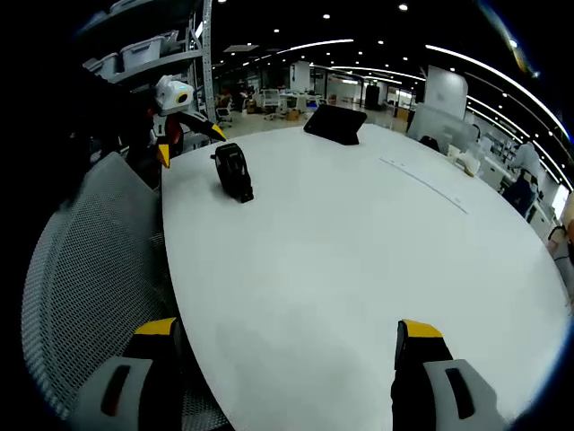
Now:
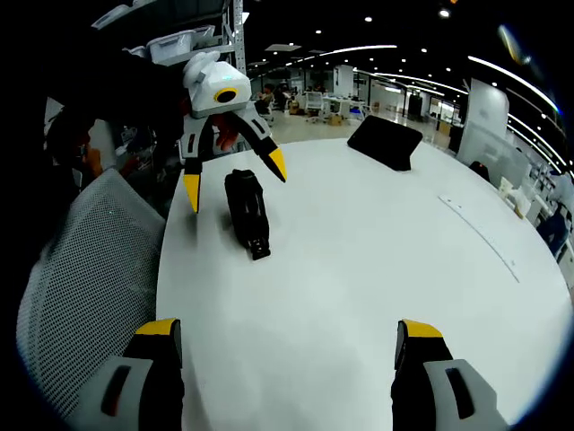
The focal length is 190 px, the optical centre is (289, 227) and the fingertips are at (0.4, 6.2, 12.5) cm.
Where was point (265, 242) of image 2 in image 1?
[250, 190]
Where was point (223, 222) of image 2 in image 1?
[213, 186]
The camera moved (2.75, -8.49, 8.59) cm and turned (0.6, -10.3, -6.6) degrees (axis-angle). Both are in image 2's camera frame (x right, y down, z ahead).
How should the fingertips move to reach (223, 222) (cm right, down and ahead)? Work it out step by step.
Match in image 1: (213, 186)
Lens distortion: too large to triangulate
Depth ≈ 29.3 cm
Right of the camera ≈ -10.6 cm
Down from the camera ≈ -0.8 cm
From the fingertips = (right, down, depth) - fingertips = (-10.6, -0.8, 29.3) - (0.4, 6.2, 12.5) = (-11.0, -7.0, 16.8) cm
Between the fingers? no
